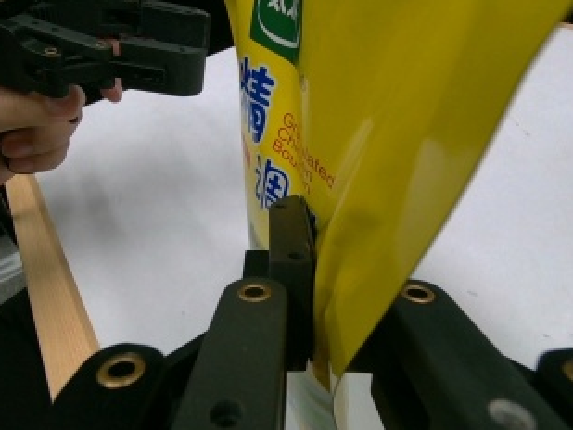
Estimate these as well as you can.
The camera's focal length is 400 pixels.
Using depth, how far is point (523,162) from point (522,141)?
2.4 cm
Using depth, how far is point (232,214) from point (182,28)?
11.9 cm
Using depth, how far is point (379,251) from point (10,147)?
23.4 cm
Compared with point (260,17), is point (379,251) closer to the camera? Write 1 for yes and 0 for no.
1
